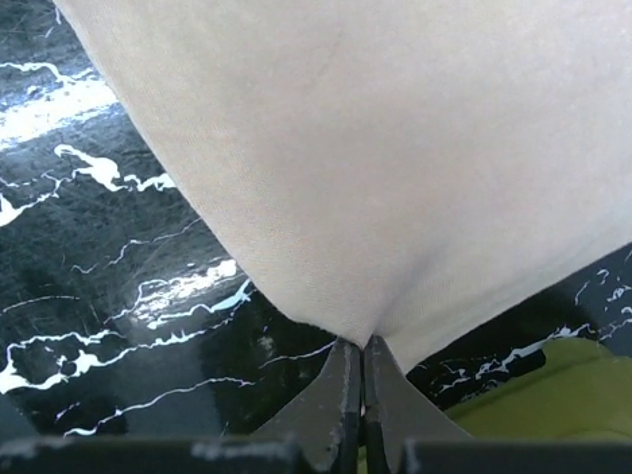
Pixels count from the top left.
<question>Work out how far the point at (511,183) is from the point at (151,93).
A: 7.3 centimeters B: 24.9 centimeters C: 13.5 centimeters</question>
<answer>C: 13.5 centimeters</answer>
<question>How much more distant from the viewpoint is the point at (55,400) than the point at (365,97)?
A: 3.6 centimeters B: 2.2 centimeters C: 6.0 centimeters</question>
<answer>A: 3.6 centimeters</answer>
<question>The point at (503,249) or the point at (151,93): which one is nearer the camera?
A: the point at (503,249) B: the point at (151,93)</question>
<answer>B: the point at (151,93)</answer>
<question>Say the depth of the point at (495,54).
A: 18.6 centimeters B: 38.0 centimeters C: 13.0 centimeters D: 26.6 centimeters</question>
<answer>A: 18.6 centimeters</answer>
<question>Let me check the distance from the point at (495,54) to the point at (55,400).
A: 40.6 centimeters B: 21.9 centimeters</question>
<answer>B: 21.9 centimeters</answer>
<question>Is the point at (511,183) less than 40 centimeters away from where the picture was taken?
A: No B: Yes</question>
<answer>B: Yes</answer>
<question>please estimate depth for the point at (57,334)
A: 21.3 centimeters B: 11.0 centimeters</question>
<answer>A: 21.3 centimeters</answer>
